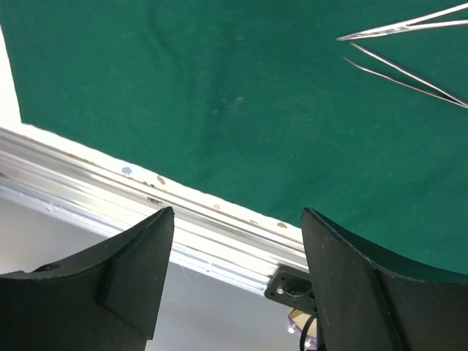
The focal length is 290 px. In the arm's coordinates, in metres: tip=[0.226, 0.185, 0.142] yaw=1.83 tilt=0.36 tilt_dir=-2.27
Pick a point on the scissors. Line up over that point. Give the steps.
Scissors: at (406, 25)
Where the gripper would land: (269, 121)
Offset right in the image ≈ 0.090 m
Offset up in the image ≈ 0.079 m
Image right, in the arm's axes = (cos(yaw), sin(yaw)) = (cos(1.83), sin(1.83)) = (-0.256, 0.967)
Image up, in the arm's axes = (-sin(yaw), cos(yaw)) = (-0.967, -0.256)
Move = offset right * image right + offset up * image up = 0.090 * (-0.256, 0.967) + 0.079 * (-0.967, -0.256) = (-0.099, 0.067) m
New position = tip + move = (0.226, 0.185) + (-0.099, 0.067) = (0.127, 0.252) m
Length of the move = sqrt((-0.099)^2 + 0.067^2) = 0.120 m
Lined up already (within 0.02 m)? 0.120 >= 0.02, so no
